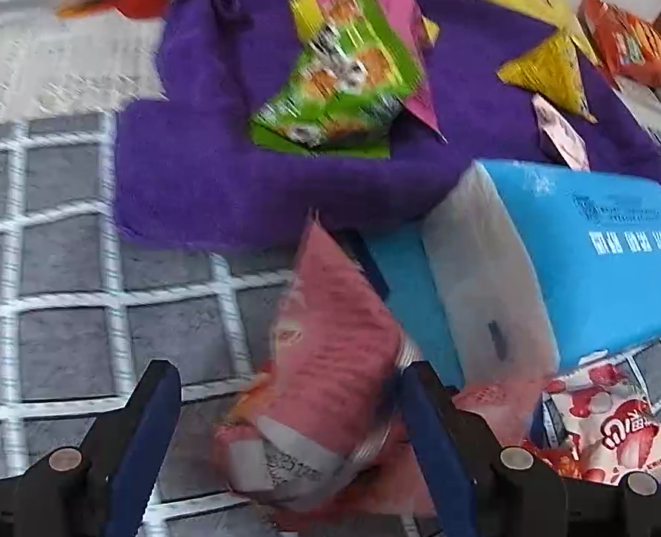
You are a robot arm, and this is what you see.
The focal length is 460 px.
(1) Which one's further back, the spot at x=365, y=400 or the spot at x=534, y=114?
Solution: spot at x=534, y=114
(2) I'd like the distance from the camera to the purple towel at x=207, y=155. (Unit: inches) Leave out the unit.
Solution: 6.0
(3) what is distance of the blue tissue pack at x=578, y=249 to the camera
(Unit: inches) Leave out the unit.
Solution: 6.2
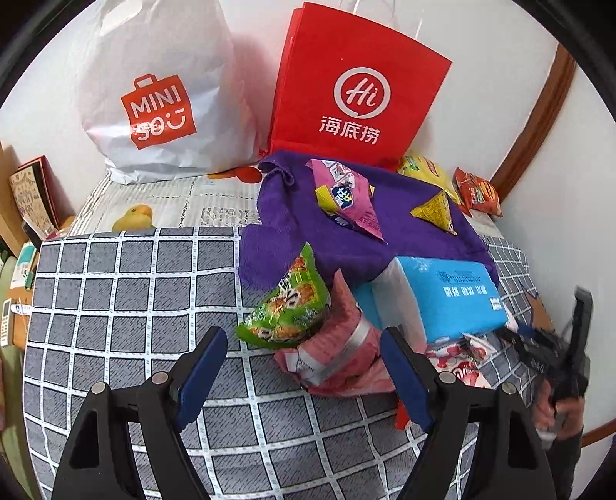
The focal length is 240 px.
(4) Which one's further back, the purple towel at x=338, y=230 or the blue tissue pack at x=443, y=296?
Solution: purple towel
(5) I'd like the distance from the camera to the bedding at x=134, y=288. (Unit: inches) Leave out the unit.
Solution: 7.1
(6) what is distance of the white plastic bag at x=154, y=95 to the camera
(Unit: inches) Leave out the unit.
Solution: 7.0
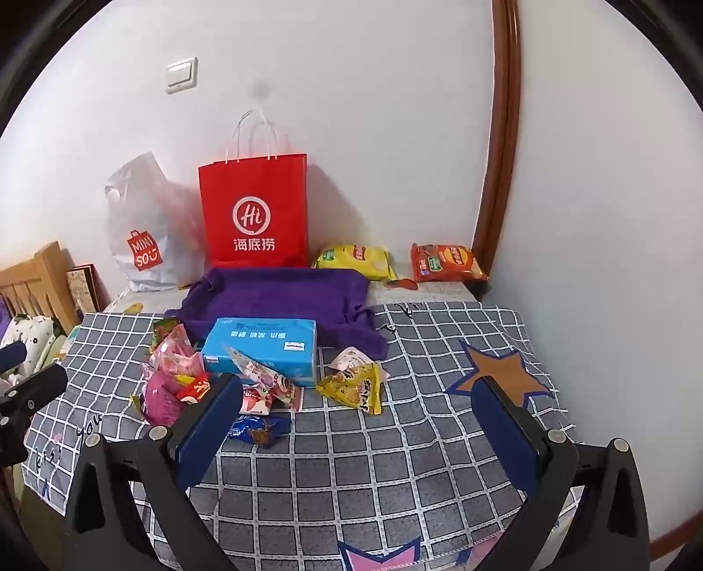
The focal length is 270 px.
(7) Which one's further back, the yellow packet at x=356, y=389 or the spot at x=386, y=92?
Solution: spot at x=386, y=92
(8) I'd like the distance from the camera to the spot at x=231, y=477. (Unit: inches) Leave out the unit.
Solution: 8.7
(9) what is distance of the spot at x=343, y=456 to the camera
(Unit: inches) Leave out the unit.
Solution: 10.3
